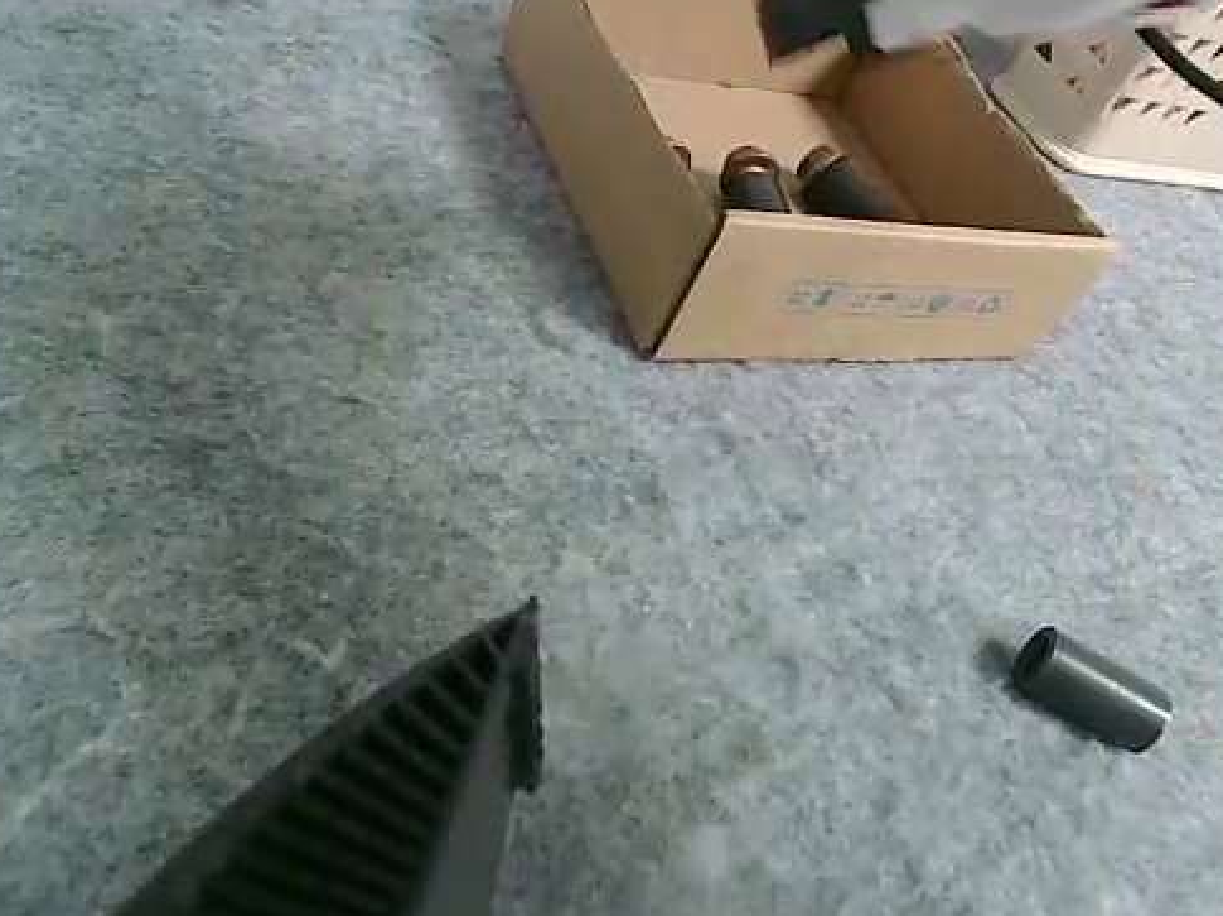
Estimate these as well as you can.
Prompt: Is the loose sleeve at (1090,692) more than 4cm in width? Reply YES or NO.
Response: NO

